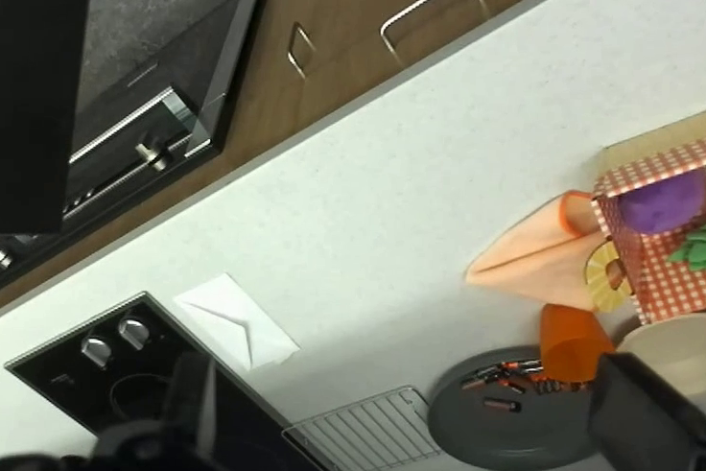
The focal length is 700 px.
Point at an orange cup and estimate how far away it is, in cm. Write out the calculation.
Position in the image: (574, 338)
Opposite edges: (576, 309), (576, 383)
Span in the image = 383 - 309 = 74 px
True span ≈ 8.3 cm
Depth = focal length × true span / span in the image = 700 × 8.3 / 74 = 78.5 cm
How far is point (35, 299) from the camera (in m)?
0.947
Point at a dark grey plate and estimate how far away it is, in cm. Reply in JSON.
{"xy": [498, 439], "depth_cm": 96.9}
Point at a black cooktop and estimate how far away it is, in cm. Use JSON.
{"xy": [260, 439], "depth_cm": 106.2}
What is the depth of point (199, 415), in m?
0.129
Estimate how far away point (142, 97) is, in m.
1.081
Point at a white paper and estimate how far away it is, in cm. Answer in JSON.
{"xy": [231, 314], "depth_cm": 91.2}
